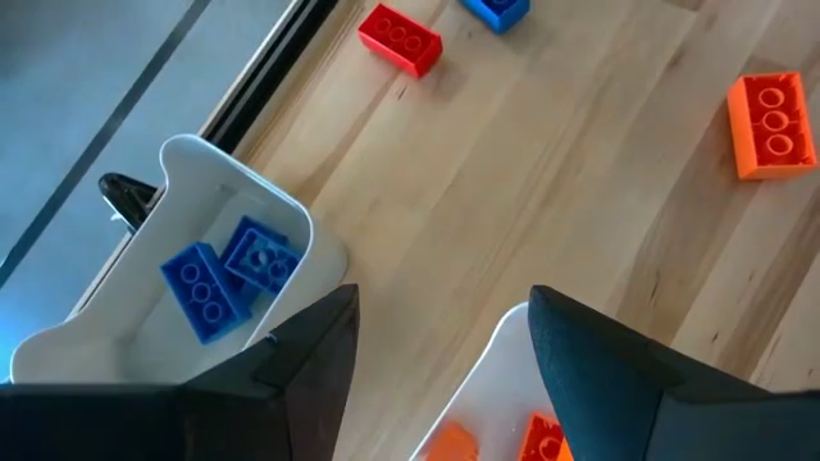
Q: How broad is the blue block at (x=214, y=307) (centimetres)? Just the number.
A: 3.8
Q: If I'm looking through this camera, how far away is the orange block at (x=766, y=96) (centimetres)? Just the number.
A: 26.3
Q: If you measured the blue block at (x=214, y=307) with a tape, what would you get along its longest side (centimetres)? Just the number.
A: 6.7
